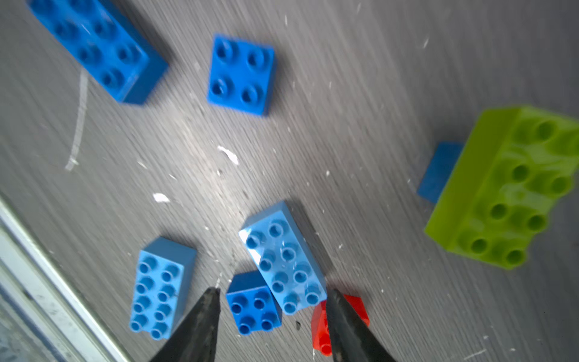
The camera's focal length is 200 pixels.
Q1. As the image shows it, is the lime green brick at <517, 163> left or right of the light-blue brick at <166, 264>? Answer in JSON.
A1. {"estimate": "right"}

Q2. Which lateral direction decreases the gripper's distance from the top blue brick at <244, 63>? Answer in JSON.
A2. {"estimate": "left"}

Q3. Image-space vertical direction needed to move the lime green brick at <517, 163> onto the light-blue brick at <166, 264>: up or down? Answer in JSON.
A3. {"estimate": "down"}

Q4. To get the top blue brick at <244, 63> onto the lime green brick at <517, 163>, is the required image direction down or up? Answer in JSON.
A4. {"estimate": "down"}

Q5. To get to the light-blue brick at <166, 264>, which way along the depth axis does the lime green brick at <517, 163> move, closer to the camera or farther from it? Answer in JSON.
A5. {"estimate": "farther"}

